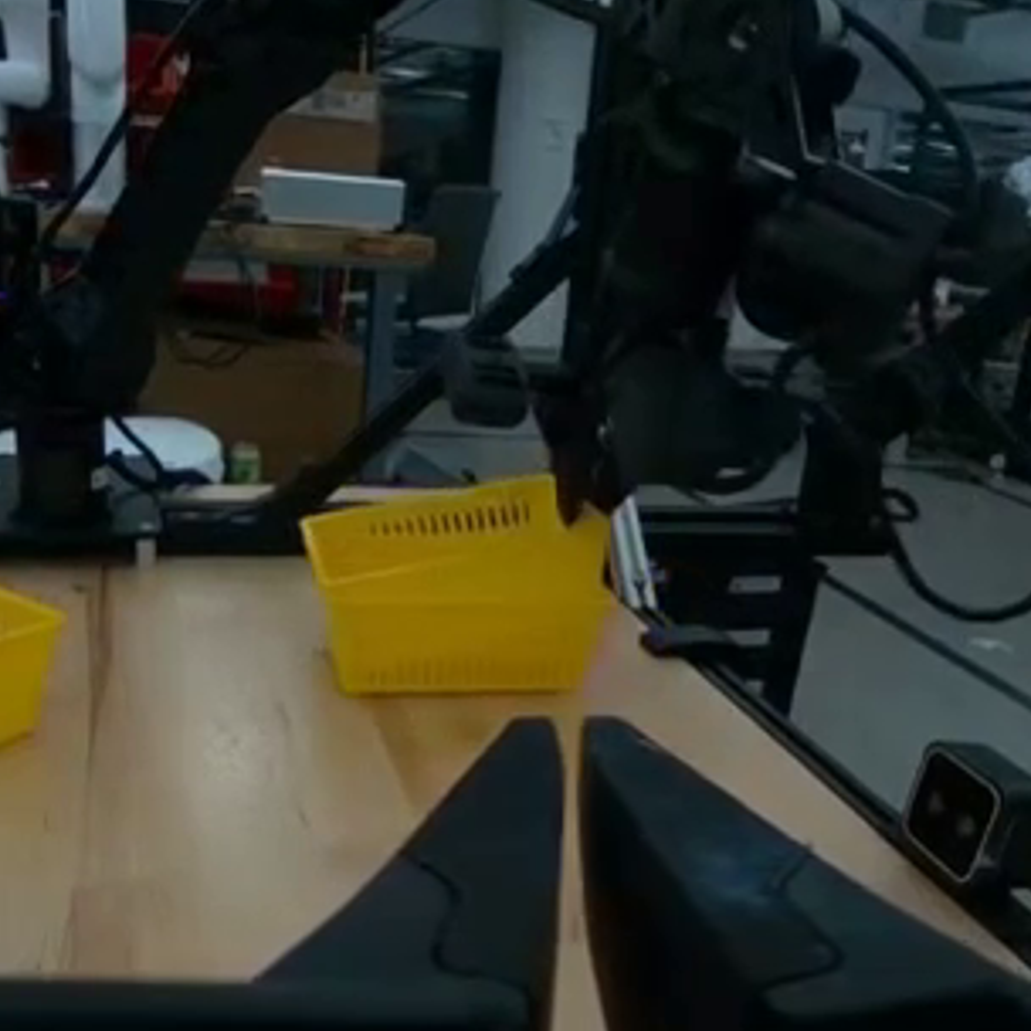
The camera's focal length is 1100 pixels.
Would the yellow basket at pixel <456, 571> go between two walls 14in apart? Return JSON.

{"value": true}

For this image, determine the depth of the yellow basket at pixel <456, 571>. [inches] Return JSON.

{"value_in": 22.4}

